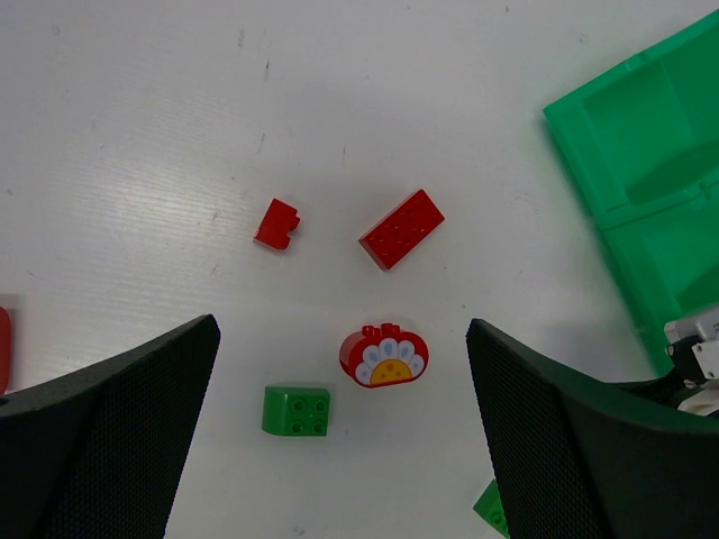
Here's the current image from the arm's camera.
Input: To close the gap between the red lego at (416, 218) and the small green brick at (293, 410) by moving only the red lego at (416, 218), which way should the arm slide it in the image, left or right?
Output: left
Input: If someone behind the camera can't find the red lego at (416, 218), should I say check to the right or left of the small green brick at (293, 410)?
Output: right
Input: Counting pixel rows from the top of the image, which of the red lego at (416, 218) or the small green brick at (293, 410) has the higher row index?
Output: the small green brick
